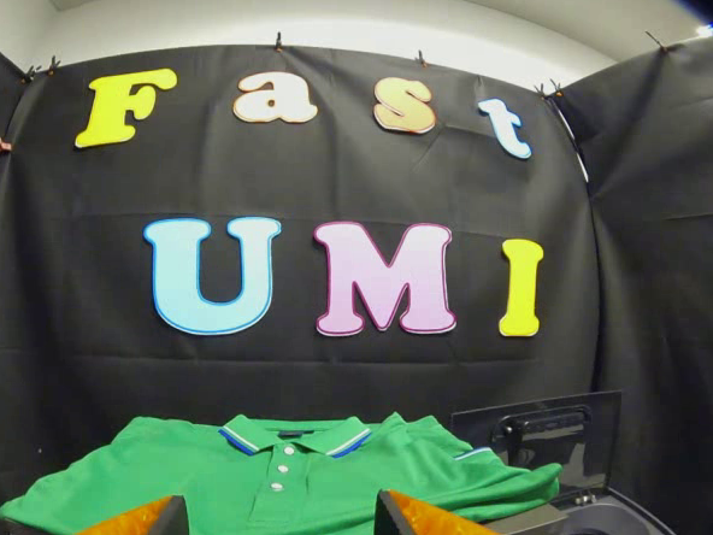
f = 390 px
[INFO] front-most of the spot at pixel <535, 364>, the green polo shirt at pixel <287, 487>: the green polo shirt at pixel <287, 487>
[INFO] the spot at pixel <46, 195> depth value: 77.2 centimetres
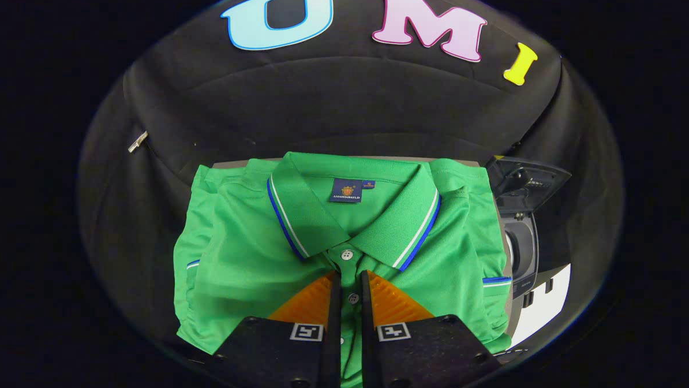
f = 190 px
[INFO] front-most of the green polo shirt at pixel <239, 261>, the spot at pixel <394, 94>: the green polo shirt at pixel <239, 261>
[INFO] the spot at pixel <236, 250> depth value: 14.7 centimetres
